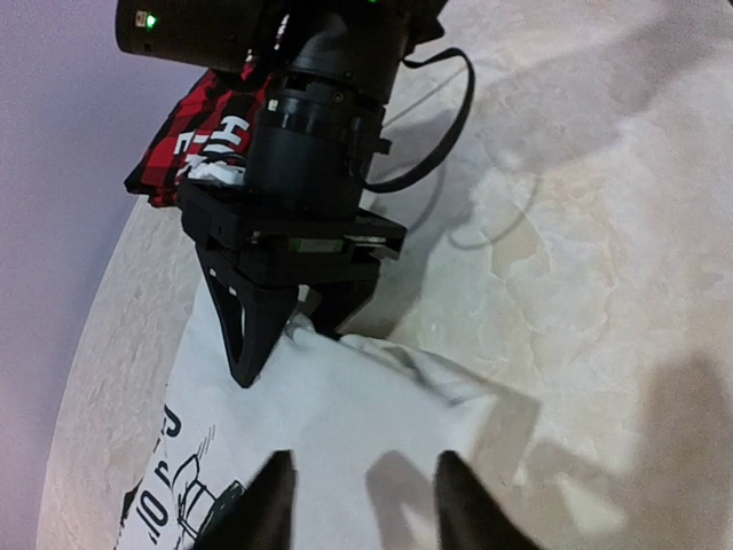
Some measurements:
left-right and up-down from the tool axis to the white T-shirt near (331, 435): 1.4 cm left and 4.1 cm down
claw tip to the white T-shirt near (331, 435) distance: 6.4 cm
